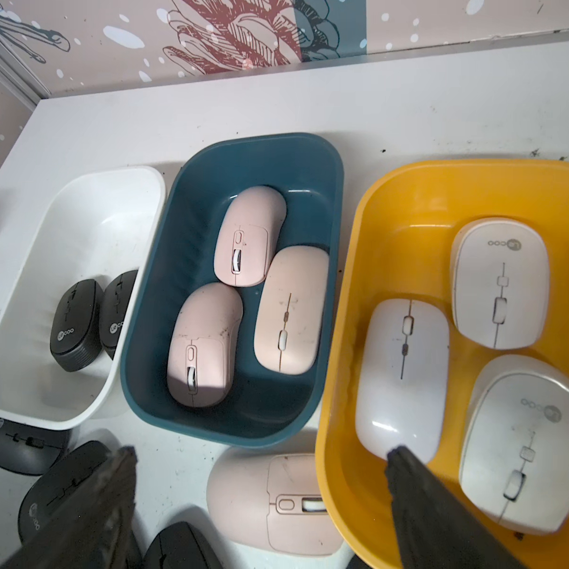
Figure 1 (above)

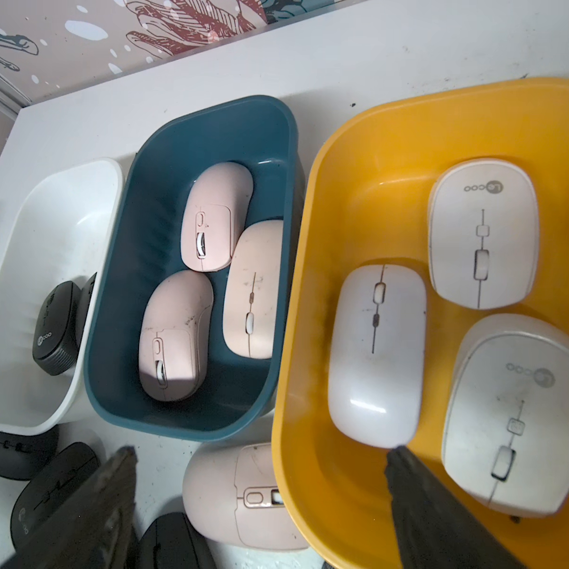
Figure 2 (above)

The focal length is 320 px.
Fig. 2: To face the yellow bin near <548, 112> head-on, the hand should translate 15.9 cm to the right and 8.7 cm up.
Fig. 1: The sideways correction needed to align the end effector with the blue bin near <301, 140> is 3.3 cm to the right.
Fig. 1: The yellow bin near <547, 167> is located 25.2 cm from the end effector's fingertips.
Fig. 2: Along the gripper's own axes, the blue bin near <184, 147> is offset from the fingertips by 7.7 cm to the left, 5.8 cm up and 26.4 cm forward.
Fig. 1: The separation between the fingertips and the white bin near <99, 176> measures 37.8 cm.
